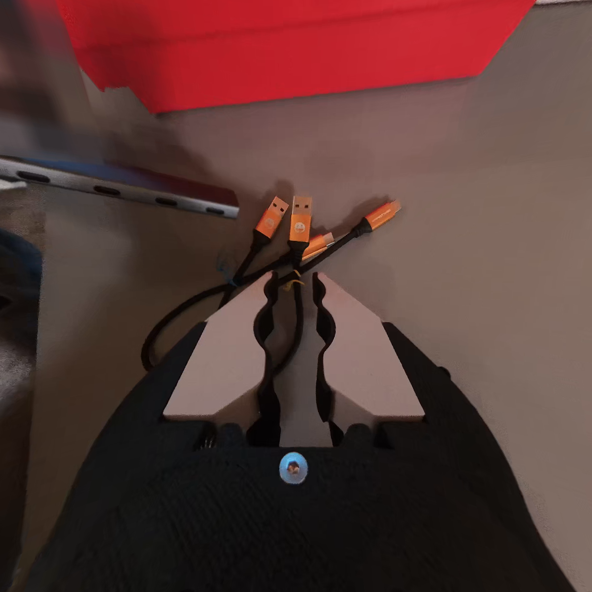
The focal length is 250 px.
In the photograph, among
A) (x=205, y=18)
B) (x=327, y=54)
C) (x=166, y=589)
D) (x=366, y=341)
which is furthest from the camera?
(x=327, y=54)

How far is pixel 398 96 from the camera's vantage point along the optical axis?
7.75 inches

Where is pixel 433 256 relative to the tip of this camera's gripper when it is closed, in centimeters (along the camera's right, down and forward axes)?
(9.5, -1.4, 1.8)

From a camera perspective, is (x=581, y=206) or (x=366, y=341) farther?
(x=581, y=206)

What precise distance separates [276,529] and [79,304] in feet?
0.683

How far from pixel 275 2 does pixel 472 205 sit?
172mm

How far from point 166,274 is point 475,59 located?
0.893 ft

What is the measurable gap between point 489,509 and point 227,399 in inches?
2.38

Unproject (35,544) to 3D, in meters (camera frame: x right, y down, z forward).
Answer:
(-0.159, 0.151, 0.152)

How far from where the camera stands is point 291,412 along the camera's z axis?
0.158 meters

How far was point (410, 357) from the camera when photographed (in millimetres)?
80

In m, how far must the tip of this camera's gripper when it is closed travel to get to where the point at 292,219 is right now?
0.037

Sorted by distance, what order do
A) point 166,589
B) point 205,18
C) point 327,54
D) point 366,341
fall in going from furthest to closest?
point 327,54 > point 205,18 > point 366,341 > point 166,589

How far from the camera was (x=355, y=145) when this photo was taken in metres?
0.191

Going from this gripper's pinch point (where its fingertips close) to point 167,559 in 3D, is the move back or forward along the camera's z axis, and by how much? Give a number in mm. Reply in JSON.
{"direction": "back", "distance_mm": 114}

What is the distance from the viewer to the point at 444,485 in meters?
0.048

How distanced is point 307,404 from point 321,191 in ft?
0.490

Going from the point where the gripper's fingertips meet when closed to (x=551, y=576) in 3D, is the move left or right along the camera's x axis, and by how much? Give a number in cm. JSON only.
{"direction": "right", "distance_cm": 4.2}

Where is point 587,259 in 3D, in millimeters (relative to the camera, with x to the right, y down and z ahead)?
(194, -24, 165)

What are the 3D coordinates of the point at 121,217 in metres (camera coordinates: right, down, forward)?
(-0.134, -0.060, 0.190)

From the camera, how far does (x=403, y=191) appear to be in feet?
0.596

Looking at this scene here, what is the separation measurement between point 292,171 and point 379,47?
9.3cm

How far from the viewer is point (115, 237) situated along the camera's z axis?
0.615 feet

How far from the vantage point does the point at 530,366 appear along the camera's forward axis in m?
0.155

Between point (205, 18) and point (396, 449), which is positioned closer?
point (396, 449)

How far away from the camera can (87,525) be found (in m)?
0.046

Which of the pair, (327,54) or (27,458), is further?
(27,458)
